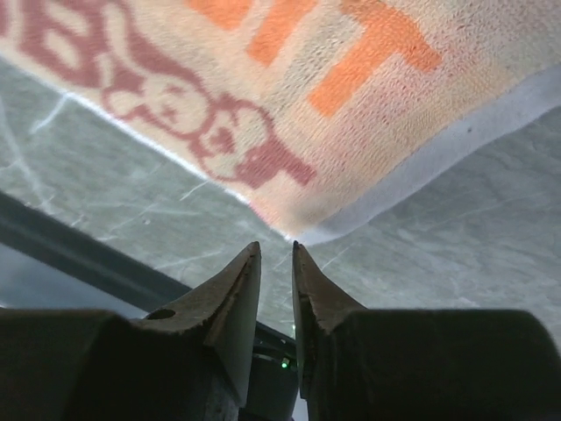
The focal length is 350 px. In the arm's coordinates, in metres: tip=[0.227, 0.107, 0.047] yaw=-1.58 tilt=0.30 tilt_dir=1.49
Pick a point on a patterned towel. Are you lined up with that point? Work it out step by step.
Patterned towel: at (322, 109)
Spot straight below the gripper: (294, 201)
Error right in the image: about 0.011 m
Error up in the image: about 0.052 m
Image right, in the arm's axes = (cos(yaw), sin(yaw)) = (cos(-1.58), sin(-1.58)) = (-0.009, -1.000)
Image up, in the arm's axes = (-sin(yaw), cos(yaw)) = (1.000, -0.009)
Move = error right * image right + error up * image up = 0.011 * (-0.009, -1.000) + 0.052 * (1.000, -0.009) = (0.052, -0.011) m
Goal = tip + move = (0.227, 0.107) + (0.052, -0.011) = (0.279, 0.096) m
Distance to move = sqrt(0.052^2 + (-0.011)^2) = 0.053 m
Lined up (within 0.02 m)? 0.053 >= 0.02, so no
